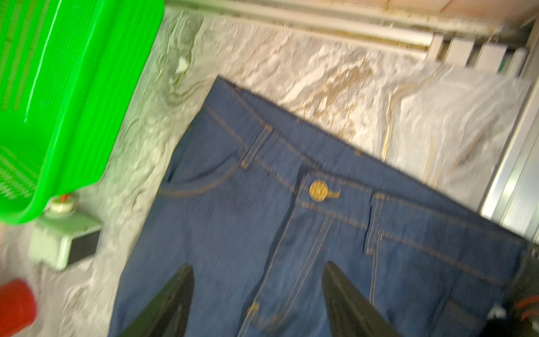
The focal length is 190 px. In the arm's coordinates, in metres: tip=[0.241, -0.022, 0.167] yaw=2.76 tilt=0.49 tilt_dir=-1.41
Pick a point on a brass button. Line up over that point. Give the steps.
Brass button: at (317, 190)
Where the gripper would land: (292, 204)
Offset right in the image ≈ 0.031 m
Offset up in the image ≈ 0.018 m
Image right, in the arm's axes = (cos(yaw), sin(yaw)) = (cos(2.76), sin(2.76)) = (-0.928, 0.372)
Image up, in the arm's axes = (-sin(yaw), cos(yaw)) = (-0.372, -0.928)
Move = offset right · image right + offset up · image up = 0.031 · (-0.928, 0.372) + 0.018 · (-0.372, -0.928) = (-0.035, -0.005) m
New position = tip + move = (0.241, -0.022) + (-0.035, -0.005) = (0.206, -0.027) m
Length of the move = √((-0.035)² + (-0.005)²) = 0.035 m
Lined up before moving (within 0.02 m)? 0.035 ≥ 0.02, so no
